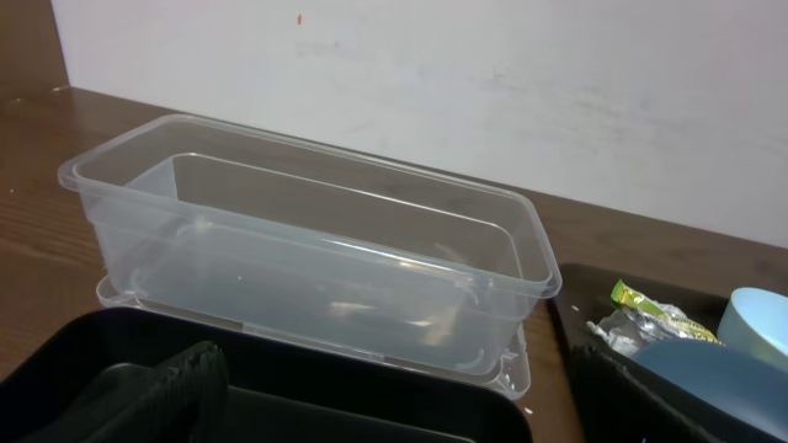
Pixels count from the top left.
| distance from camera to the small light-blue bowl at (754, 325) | 338 mm |
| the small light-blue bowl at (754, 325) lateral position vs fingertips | Right: 305 mm |
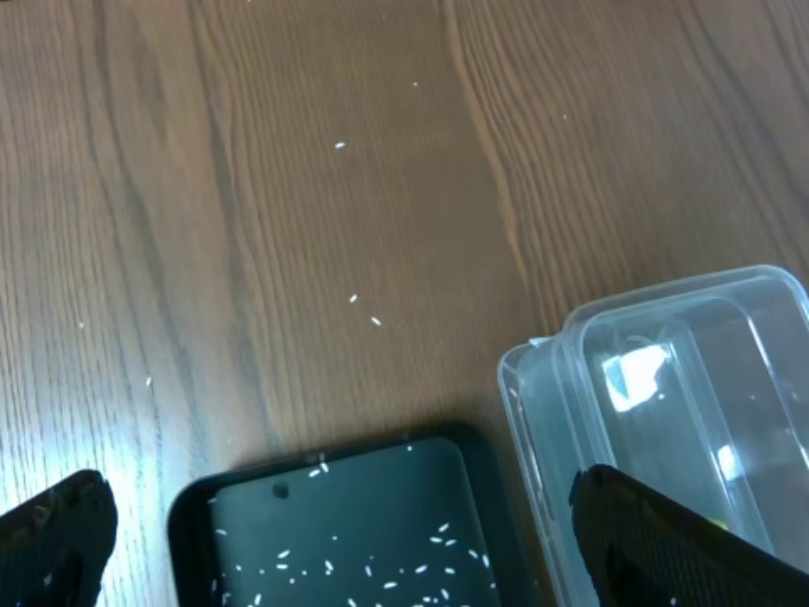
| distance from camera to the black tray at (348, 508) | 331 mm |
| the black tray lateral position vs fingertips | Right: 5 mm |
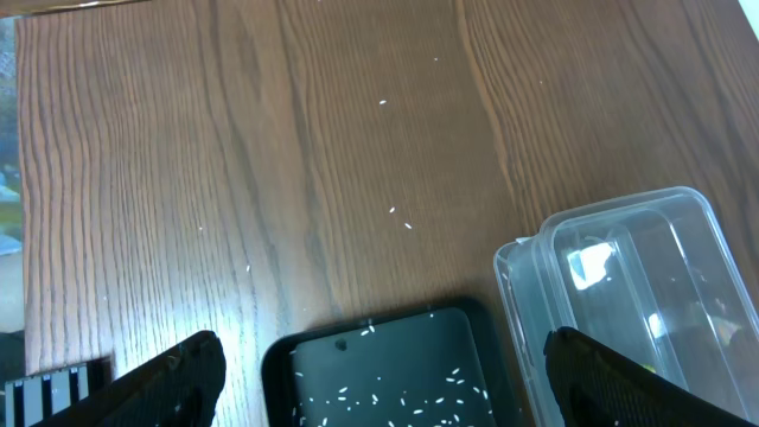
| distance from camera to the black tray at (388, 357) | 331 mm |
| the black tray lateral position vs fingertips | Right: 5 mm |
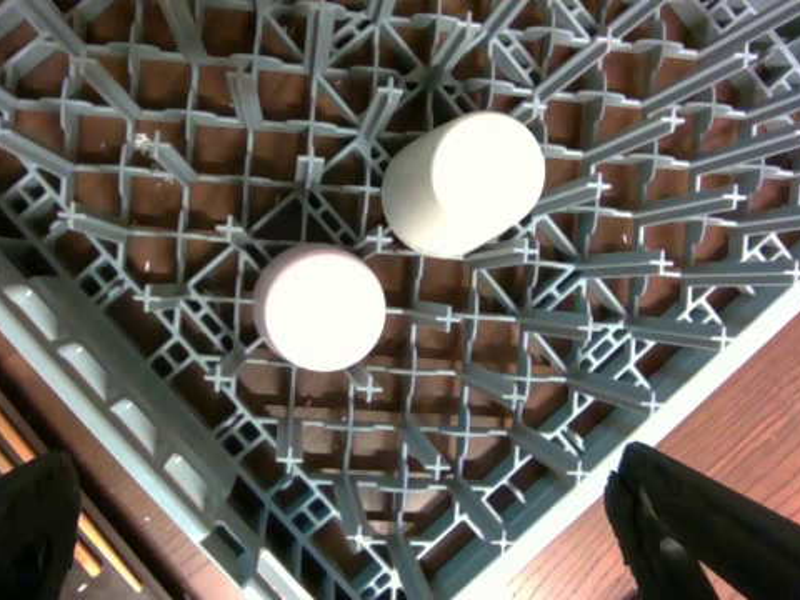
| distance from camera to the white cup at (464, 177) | 258 mm |
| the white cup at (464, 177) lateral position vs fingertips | Right: 60 mm |
